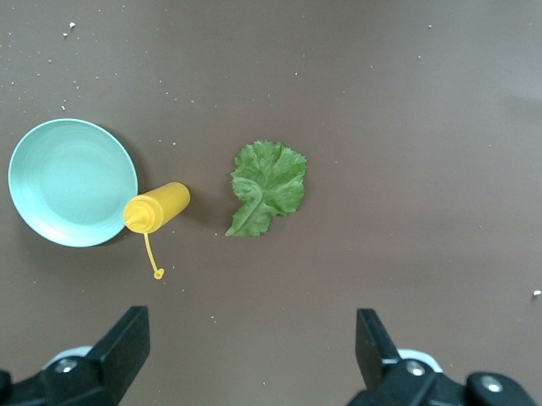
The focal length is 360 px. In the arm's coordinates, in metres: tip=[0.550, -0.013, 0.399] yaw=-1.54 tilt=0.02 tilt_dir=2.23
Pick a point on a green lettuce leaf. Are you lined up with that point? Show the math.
Green lettuce leaf: pixel (268, 176)
Where the gripper would land: (274, 194)
Error right in the picture ≈ -0.009 m
Error up in the picture ≈ 0.027 m
Picture right, in the arm's axes = (cos(yaw), sin(yaw)) = (cos(-1.54), sin(-1.54)) = (0.031, -1.000)
Picture up, in the arm's axes = (-sin(yaw), cos(yaw)) = (1.000, 0.031)
Move = error right * picture right + error up * picture up = -0.009 * (0.031, -1.000) + 0.027 * (1.000, 0.031) = (0.027, 0.010) m
New position = tip + move = (0.550, -0.013) + (0.027, 0.010) = (0.577, -0.003) m
Distance to move = sqrt(0.027^2 + 0.010^2) = 0.029 m
Lined up (within 0.02 m)? 0.029 >= 0.02, so no
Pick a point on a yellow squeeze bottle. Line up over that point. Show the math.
Yellow squeeze bottle: pixel (150, 209)
Where the gripper would land: (274, 194)
Error right in the picture ≈ -0.142 m
Error up in the picture ≈ 0.004 m
Picture right, in the arm's axes = (cos(yaw), sin(yaw)) = (cos(-1.54), sin(-1.54)) = (0.031, -1.000)
Picture up, in the arm's axes = (-sin(yaw), cos(yaw)) = (1.000, 0.031)
Move = error right * picture right + error up * picture up = -0.142 * (0.031, -1.000) + 0.004 * (1.000, 0.031) = (0.000, 0.142) m
New position = tip + move = (0.550, -0.013) + (0.000, 0.142) = (0.550, 0.129) m
Distance to move = sqrt(0.000^2 + 0.142^2) = 0.142 m
Lined up already (within 0.02 m)? 0.142 >= 0.02, so no
